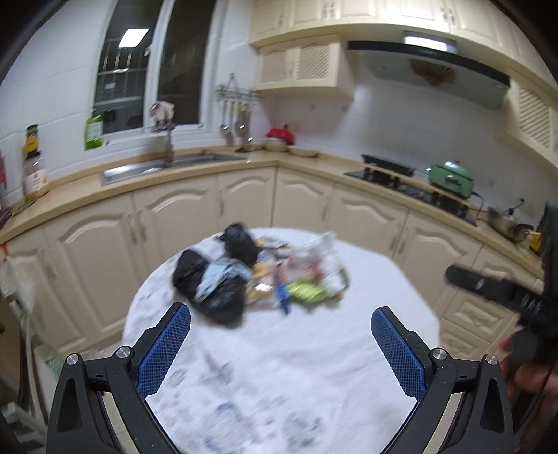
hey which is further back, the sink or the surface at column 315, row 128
The surface at column 315, row 128.
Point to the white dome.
Can't see any white dome.
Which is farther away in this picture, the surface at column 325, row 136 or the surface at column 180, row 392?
The surface at column 325, row 136.
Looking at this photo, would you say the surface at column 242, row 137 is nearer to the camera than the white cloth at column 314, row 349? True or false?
False.
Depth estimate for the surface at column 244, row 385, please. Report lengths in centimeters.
Around 21.4 centimetres.
